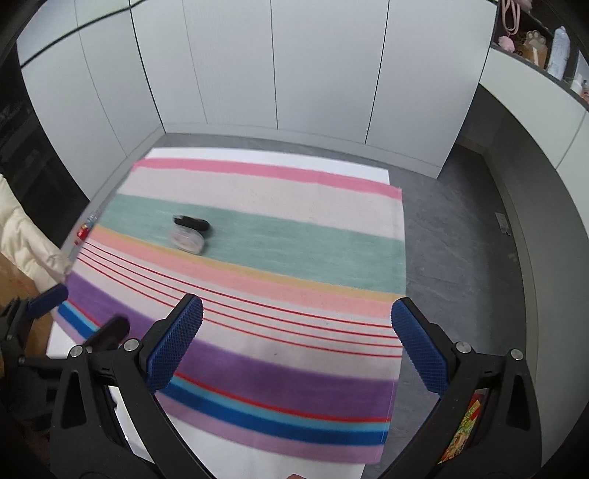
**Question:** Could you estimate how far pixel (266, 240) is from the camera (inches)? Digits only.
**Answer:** 12.1

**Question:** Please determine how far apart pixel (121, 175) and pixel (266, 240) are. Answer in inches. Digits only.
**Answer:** 53.7

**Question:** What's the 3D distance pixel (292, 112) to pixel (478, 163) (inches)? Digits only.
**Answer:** 52.7

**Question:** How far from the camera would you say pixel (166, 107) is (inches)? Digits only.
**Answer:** 45.6

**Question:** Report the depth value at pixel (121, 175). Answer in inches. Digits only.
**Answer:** 42.9

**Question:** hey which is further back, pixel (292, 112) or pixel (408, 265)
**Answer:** pixel (292, 112)

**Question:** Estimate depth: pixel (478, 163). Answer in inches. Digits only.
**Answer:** 46.3

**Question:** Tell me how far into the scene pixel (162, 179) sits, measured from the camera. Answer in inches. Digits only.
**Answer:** 15.2

